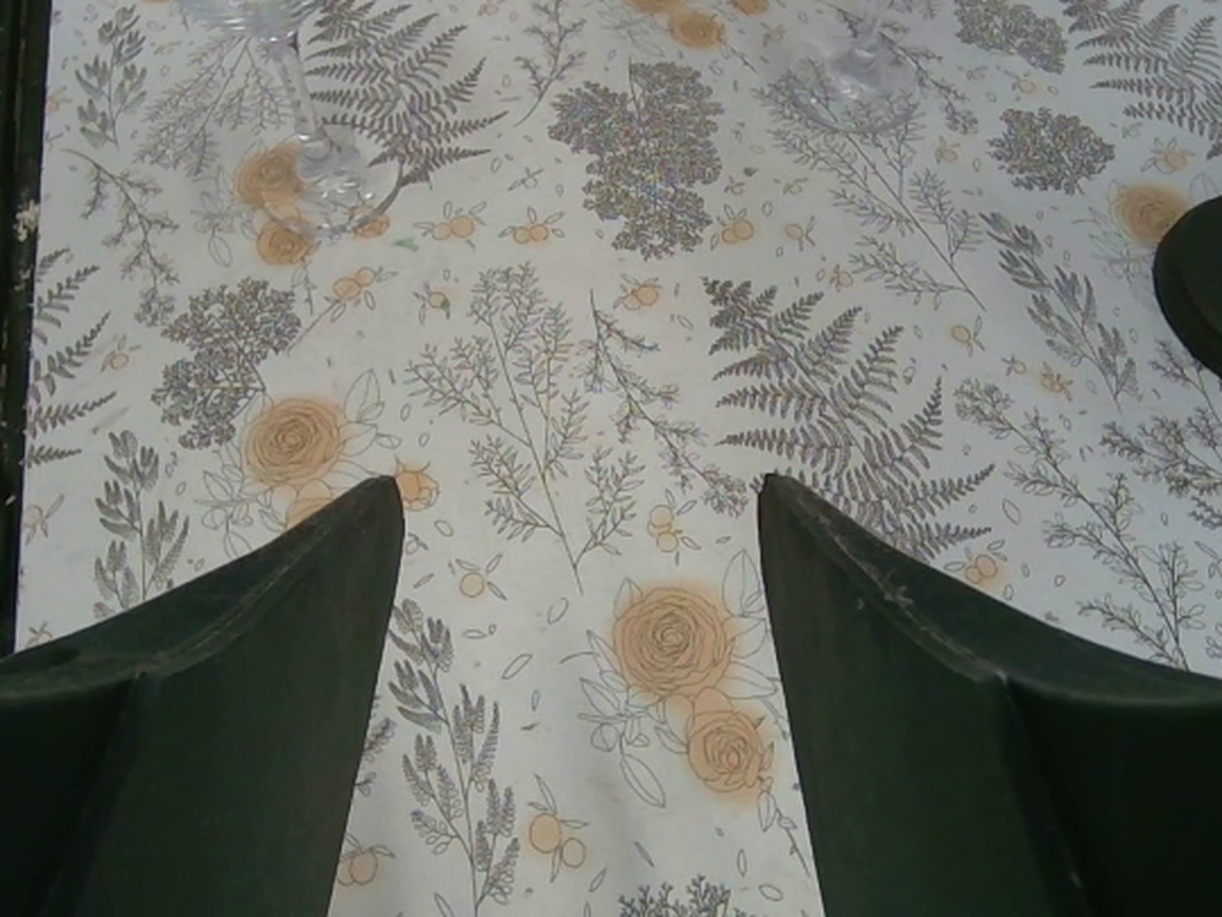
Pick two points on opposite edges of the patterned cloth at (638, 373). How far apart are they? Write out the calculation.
Actual size ≈ 50.8 cm
Endpoints: (35, 373), (1207, 373)
Apparent size = 1207 - 35 = 1172 px
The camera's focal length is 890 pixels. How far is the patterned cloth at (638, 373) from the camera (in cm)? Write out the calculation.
Distance from the camera = focal length × actual size / apparent size = 890 × 50.8 / 1172 = 38.6 cm
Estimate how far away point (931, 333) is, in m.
0.390
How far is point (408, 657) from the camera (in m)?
0.322
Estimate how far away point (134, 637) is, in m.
0.081
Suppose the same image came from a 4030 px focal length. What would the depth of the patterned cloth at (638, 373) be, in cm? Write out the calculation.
Distance from the camera = focal length × actual size / apparent size = 4030 × 50.8 / 1172 = 174.7 cm
